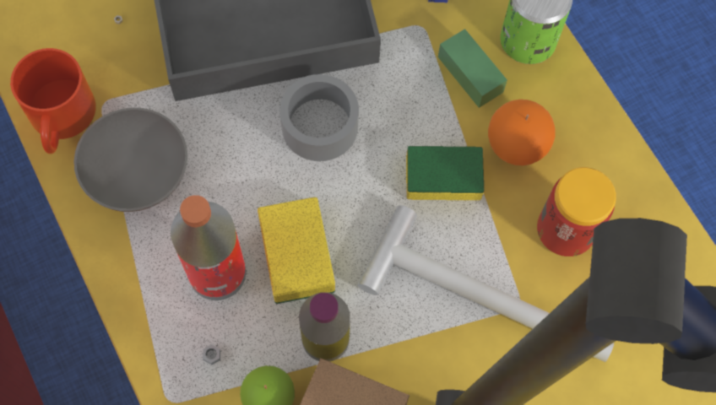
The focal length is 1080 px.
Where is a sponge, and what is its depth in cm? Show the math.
Position in the image: (295, 250)
Edge pixels: (266, 256), (326, 244)
Size in the image = sqrt((326 - 266)^2 + (256 - 244)^2) = 61 px
Physical size ≈ 7.2 cm
Depth = focal length * physical size / size in the image = 1080 * 7.2 / 61 = 127.5 cm
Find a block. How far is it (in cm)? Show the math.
Position in the image: (472, 67)
Edge pixels: (448, 39), (495, 97)
Size in the image = sqrt((495 - 448)^2 + (97 - 39)^2) = 75 px
Physical size ≈ 9.4 cm
Depth = focal length * physical size / size in the image = 1080 * 9.4 / 75 = 135.4 cm
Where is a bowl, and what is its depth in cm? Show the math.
Position in the image: (131, 159)
Edge pixels: (74, 159), (187, 159)
Size in the image = 187 - 74 = 113 px
Physical size ≈ 13.5 cm
Depth = focal length * physical size / size in the image = 1080 * 13.5 / 113 = 129.0 cm
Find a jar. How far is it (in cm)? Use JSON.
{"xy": [576, 211], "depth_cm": 119.7}
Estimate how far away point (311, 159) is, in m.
1.341
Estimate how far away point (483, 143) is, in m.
1.357
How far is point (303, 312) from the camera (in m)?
1.163
